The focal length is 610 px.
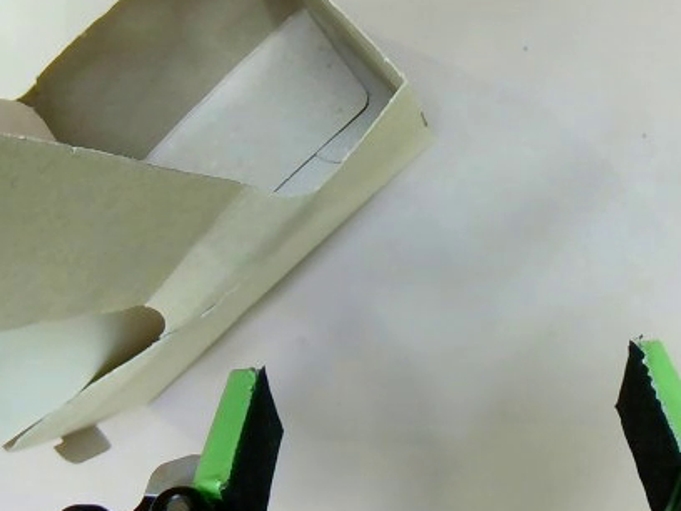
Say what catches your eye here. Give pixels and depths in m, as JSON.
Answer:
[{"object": "small brown cardboard carrier", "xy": [216, 146], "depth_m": 0.259}]

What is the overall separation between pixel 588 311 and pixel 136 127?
0.652 ft

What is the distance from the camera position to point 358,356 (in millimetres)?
243

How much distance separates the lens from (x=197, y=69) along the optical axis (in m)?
0.24

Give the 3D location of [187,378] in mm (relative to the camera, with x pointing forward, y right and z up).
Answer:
(263, -69, -55)

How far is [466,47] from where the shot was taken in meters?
0.23

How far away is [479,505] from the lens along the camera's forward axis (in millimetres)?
230

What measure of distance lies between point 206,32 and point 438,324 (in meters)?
0.14

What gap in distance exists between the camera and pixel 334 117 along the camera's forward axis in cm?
24.5

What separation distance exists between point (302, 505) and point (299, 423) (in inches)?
1.49

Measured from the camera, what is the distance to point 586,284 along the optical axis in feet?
0.72

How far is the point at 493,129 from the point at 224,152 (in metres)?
0.11

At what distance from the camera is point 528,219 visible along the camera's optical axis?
0.23m

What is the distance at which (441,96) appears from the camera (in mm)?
234

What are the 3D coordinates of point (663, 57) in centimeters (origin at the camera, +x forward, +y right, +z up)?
(21.0, 12.9, 7.9)

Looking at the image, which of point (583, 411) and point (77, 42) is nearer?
point (77, 42)

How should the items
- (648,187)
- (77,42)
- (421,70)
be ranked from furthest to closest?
(421,70)
(648,187)
(77,42)
